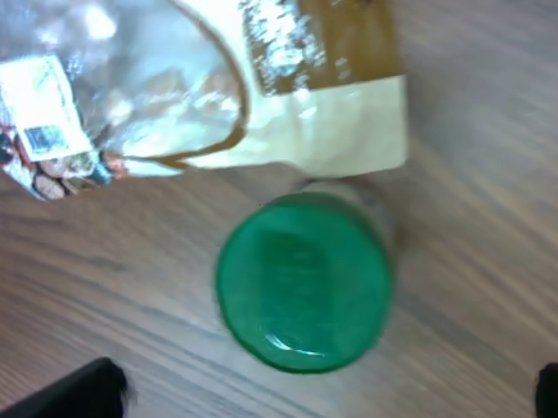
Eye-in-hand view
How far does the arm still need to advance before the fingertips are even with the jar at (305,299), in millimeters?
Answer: Around 54 mm.
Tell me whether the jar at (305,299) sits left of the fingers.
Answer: Yes.
